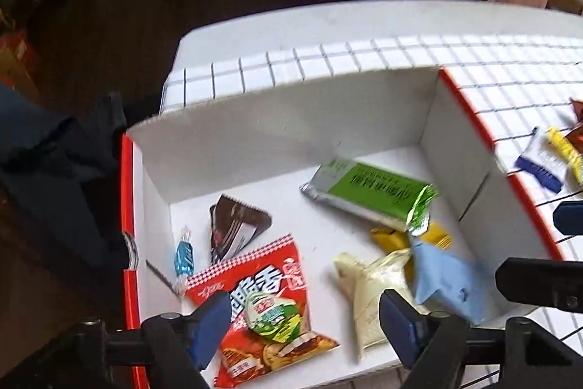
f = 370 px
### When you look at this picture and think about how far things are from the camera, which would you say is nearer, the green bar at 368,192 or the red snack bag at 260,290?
red snack bag

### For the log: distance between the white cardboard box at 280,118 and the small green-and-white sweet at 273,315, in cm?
16.0

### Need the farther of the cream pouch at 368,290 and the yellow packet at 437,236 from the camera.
yellow packet

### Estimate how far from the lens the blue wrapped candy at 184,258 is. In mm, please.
310

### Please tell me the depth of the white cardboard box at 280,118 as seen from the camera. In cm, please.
30.4

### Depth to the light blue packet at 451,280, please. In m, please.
0.271

